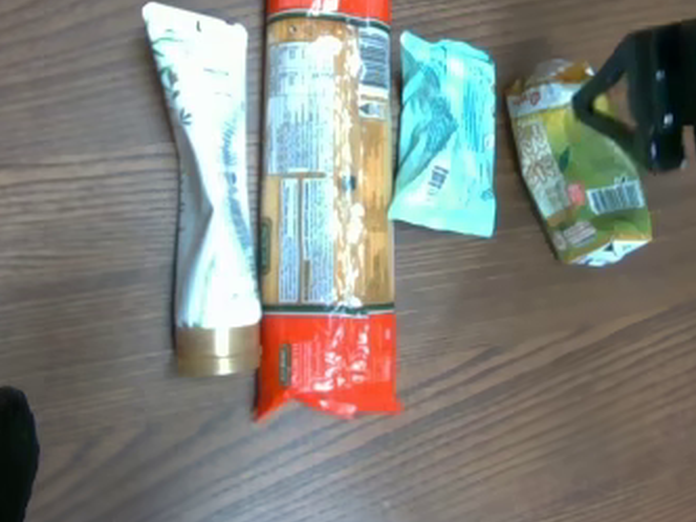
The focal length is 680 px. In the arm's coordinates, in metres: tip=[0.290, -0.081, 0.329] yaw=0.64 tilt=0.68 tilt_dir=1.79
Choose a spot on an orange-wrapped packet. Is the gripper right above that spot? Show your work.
Orange-wrapped packet: at (325, 229)
Spot straight below the gripper: (209, 324)
Error right in the picture: about 0.065 m
Error up in the picture: about 0.055 m
Picture right, in the arm's axes = (cos(yaw), sin(yaw)) = (cos(0.64), sin(0.64)) = (0.802, 0.597)
Picture up, in the arm's axes = (-sin(yaw), cos(yaw)) = (-0.597, 0.802)
Move = error right * picture right + error up * picture up = 0.065 * (0.802, 0.597) + 0.055 * (-0.597, 0.802) = (0.019, 0.083) m
Goal = tip + move = (0.290, -0.081) + (0.019, 0.083) = (0.309, 0.002) m
Distance to move = sqrt(0.019^2 + 0.083^2) = 0.085 m
Lined up (within 0.02 m)? 0.085 >= 0.02, so no
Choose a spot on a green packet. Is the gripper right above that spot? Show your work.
Green packet: at (581, 177)
Spot straight below the gripper: (209, 324)
Error right in the picture: about 0.235 m
Error up in the picture: about 0.095 m
Picture right, in the arm's axes = (cos(yaw), sin(yaw)) = (cos(0.64), sin(0.64)) = (0.802, 0.597)
Picture up, in the arm's axes = (-sin(yaw), cos(yaw)) = (-0.597, 0.802)
Move = error right * picture right + error up * picture up = 0.235 * (0.802, 0.597) + 0.095 * (-0.597, 0.802) = (0.132, 0.216) m
Goal = tip + move = (0.290, -0.081) + (0.132, 0.216) = (0.422, 0.135) m
Distance to move = sqrt(0.132^2 + 0.216^2) = 0.253 m
Lined up (within 0.02 m)? 0.253 >= 0.02, so no
